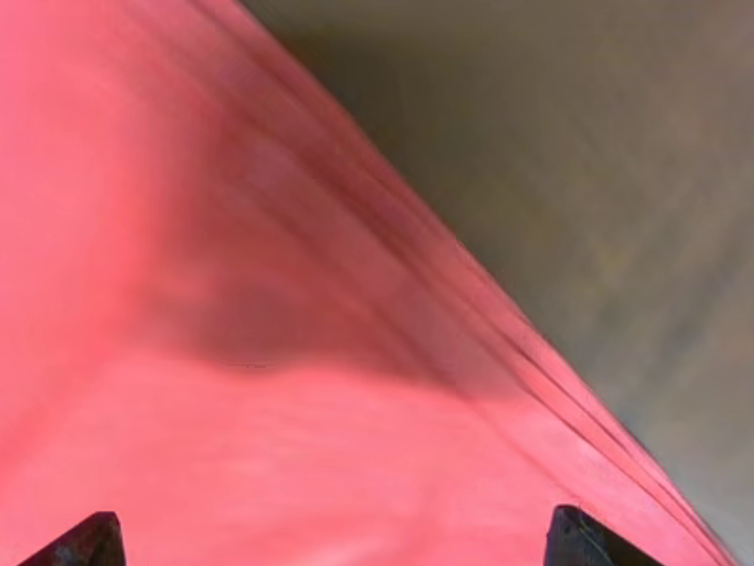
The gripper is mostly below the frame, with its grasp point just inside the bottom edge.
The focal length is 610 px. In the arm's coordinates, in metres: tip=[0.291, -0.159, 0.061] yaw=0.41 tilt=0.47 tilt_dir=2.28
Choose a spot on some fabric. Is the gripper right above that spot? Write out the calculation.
Fabric: at (112, 299)
Spot straight below the gripper: (370, 469)
Offset right in the picture ≈ -0.074 m
Offset up in the picture ≈ 0.046 m
Picture right, in the arm's axes = (cos(yaw), sin(yaw)) = (cos(0.41), sin(0.41)) = (0.917, 0.399)
Picture up, in the arm's axes = (-sin(yaw), cos(yaw)) = (-0.399, 0.917)
Move = offset right · picture right + offset up · picture up = -0.074 · (0.917, 0.399) + 0.046 · (-0.399, 0.917) = (-0.086, 0.013) m
New position = tip + move = (0.291, -0.159) + (-0.086, 0.013) = (0.205, -0.146) m
Distance to move = √((-0.086)² + 0.013²) = 0.087 m
Lined up (within 0.02 m)? 0.087 ≥ 0.02, so no
